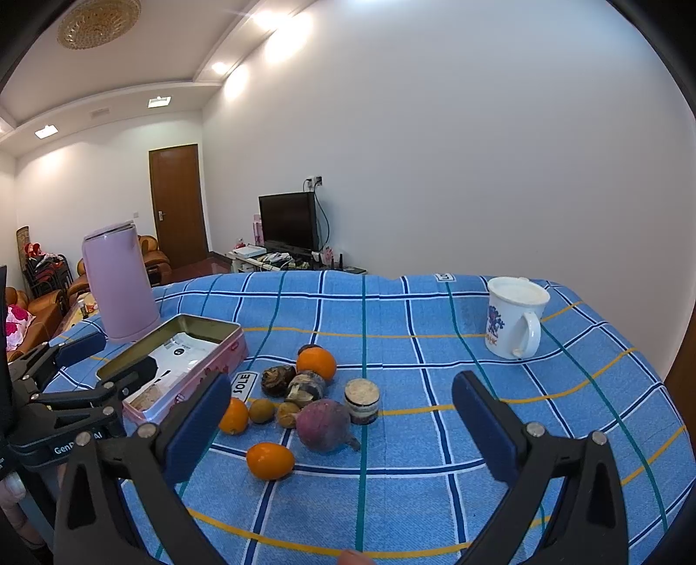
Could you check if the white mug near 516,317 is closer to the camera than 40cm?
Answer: yes
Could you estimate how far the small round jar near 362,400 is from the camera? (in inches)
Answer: 9.6in
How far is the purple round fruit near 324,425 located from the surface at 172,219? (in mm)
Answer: 4625mm
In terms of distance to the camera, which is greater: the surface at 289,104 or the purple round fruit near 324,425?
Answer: the surface at 289,104
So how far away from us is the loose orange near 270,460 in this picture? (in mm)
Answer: 186mm
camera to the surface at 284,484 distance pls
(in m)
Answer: 0.184m
